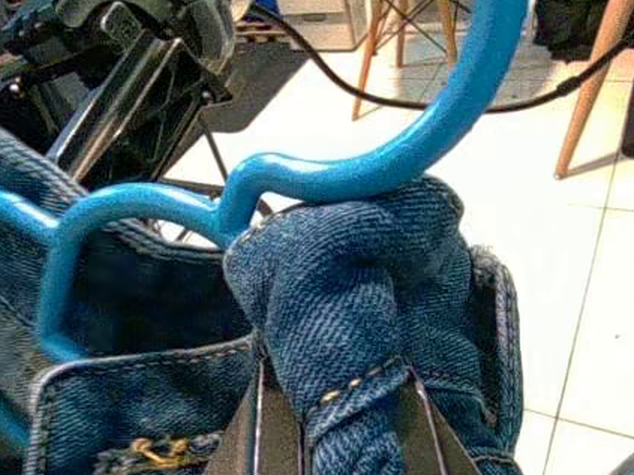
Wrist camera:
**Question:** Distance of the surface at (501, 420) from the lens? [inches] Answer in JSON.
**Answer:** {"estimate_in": 5}

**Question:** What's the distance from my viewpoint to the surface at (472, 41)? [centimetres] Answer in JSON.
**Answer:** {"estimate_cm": 9}

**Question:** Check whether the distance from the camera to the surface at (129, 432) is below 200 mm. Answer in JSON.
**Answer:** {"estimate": true}

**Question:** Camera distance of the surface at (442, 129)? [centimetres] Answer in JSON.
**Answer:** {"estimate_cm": 9}

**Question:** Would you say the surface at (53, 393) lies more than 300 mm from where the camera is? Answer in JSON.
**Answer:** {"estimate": false}

